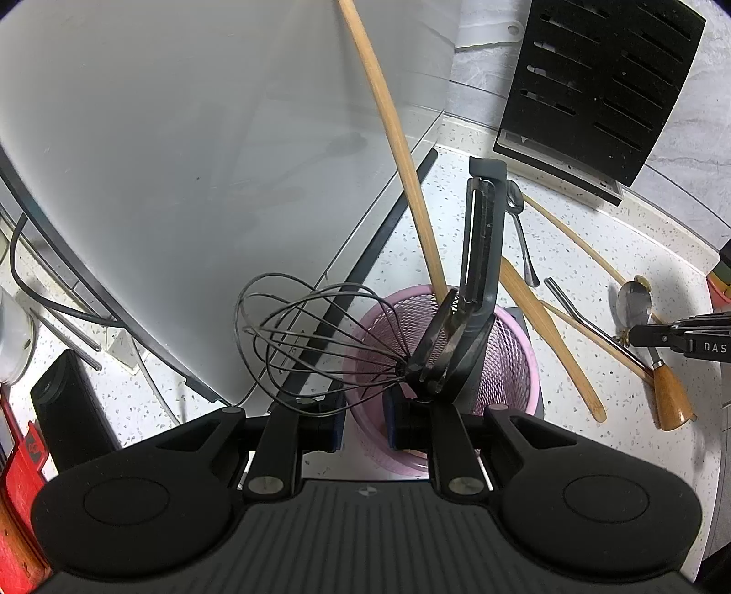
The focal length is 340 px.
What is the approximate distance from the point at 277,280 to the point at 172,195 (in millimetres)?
70

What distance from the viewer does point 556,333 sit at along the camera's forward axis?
0.23 m

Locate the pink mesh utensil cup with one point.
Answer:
(508, 351)

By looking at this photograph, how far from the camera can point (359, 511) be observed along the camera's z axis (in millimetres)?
51

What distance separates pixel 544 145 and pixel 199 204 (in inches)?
13.29

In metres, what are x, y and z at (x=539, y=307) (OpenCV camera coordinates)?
(0.138, 0.010, 0.241)

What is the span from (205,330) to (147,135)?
66 millimetres

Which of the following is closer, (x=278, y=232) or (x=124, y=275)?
(x=124, y=275)

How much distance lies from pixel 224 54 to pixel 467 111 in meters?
0.34

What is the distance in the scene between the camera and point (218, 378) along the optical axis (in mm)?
120

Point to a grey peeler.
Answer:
(484, 238)

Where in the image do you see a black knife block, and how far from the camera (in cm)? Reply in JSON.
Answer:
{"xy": [593, 78], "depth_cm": 20.4}

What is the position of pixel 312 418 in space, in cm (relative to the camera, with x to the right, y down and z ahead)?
(-1.5, 3.5, 9.0)

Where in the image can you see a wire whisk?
(315, 337)

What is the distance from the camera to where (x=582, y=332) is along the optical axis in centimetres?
23.0

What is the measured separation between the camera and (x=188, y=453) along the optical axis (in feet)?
0.21

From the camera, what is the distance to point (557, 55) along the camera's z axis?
205mm

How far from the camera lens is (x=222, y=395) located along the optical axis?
127mm

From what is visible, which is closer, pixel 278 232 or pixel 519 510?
pixel 519 510

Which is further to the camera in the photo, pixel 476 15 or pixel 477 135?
pixel 477 135

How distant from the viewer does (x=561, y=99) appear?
23.8 cm

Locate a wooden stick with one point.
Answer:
(397, 151)
